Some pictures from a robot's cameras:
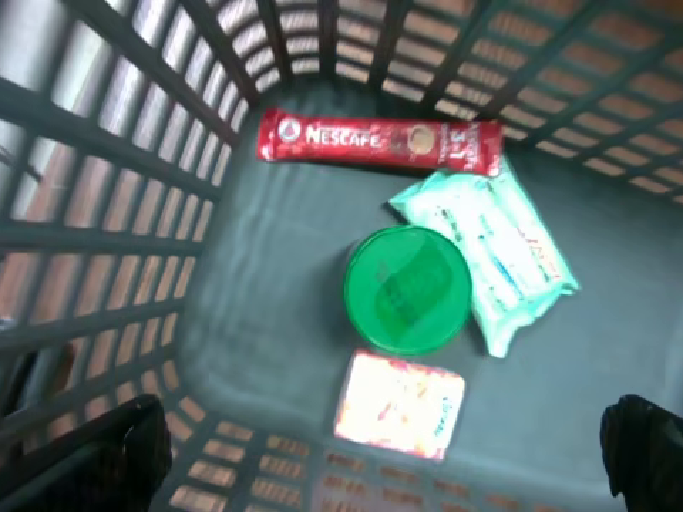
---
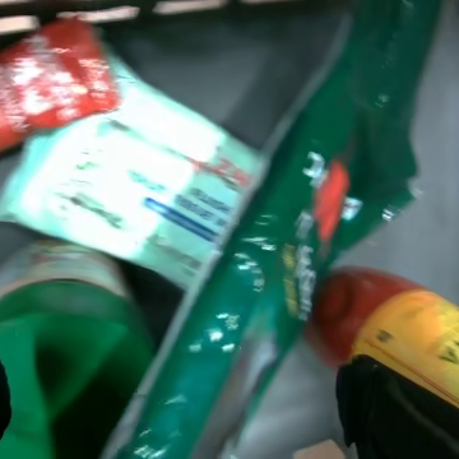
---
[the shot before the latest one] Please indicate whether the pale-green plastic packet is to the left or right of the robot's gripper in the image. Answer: right
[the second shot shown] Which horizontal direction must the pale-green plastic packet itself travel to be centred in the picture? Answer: right
